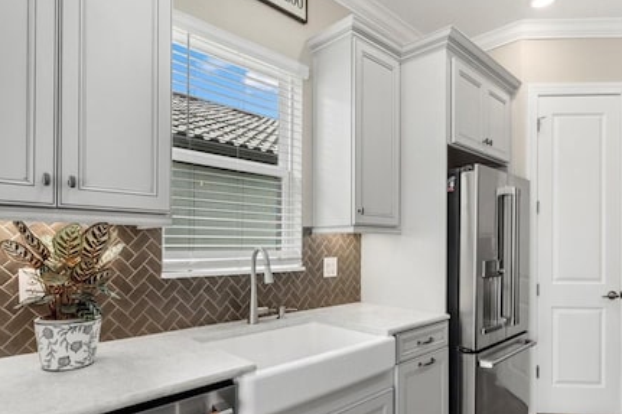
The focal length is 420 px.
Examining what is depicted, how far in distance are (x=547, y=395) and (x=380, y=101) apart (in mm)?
2559

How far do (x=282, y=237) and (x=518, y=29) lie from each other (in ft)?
8.36

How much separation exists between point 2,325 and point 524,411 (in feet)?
10.4

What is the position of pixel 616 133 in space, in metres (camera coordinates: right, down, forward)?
(2.28, -0.53, 3.39)

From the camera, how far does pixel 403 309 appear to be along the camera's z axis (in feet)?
8.67

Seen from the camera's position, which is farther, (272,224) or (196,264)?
(272,224)

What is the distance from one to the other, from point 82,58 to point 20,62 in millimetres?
184

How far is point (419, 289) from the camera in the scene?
2.60m

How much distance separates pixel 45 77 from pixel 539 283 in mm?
3387

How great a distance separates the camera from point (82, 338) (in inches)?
50.8

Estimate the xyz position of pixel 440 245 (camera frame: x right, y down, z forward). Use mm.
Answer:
(755, 239, 2529)

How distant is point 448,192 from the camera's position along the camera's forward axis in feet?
8.42

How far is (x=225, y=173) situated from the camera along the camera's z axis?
2201 mm

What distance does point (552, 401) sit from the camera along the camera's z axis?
3205 mm

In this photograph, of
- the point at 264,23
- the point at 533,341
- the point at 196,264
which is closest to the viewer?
the point at 196,264

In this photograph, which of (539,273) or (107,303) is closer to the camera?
(107,303)

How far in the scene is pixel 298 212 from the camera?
8.18ft

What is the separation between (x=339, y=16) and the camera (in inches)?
115

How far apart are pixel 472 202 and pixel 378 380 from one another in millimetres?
1152

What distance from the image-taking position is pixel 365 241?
9.63 ft

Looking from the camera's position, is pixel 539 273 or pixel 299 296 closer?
pixel 299 296

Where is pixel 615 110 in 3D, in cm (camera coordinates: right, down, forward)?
(227, -71, 342)

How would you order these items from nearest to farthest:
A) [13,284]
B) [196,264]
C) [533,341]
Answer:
[13,284]
[196,264]
[533,341]
